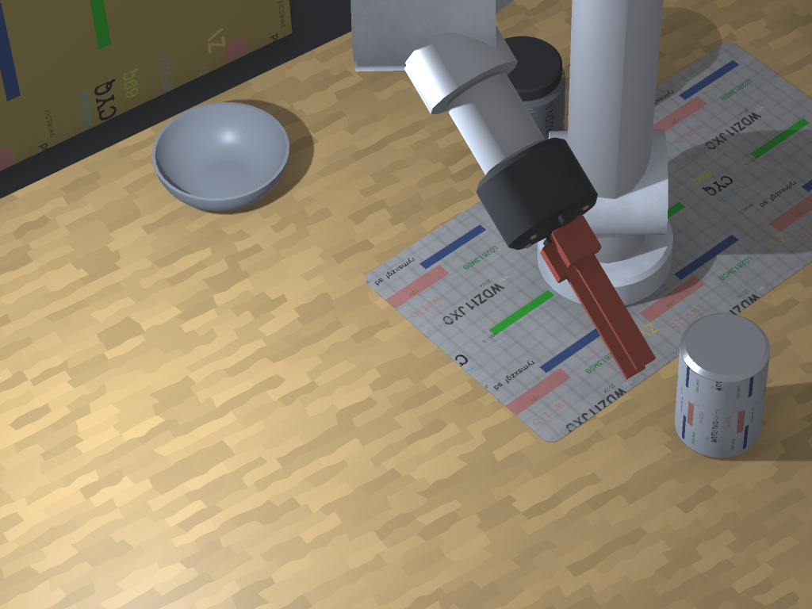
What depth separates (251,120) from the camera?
2394 millimetres

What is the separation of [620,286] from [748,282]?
0.124 meters

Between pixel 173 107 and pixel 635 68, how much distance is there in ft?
5.969

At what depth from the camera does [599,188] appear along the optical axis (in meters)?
2.170

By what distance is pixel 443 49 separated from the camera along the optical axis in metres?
1.764

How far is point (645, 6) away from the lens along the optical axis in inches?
76.88

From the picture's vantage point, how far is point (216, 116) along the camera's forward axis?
7.869ft

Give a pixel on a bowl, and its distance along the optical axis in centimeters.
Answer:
(221, 155), 240.1 centimeters

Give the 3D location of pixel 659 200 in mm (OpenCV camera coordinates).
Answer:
(218, -90, 2181)

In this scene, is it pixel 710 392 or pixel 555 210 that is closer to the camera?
pixel 555 210

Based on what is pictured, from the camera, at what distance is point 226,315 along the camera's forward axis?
227.6 cm

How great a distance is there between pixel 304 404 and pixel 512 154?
50.7cm

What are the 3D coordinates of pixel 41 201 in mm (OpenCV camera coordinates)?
(-342, -96, 2376)

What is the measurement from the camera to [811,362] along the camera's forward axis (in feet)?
7.267

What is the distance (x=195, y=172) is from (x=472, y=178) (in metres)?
0.261

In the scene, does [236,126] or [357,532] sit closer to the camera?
[357,532]

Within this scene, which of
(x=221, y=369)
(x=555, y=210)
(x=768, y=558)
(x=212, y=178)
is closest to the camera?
(x=555, y=210)

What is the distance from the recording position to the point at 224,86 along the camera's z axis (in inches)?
148.95
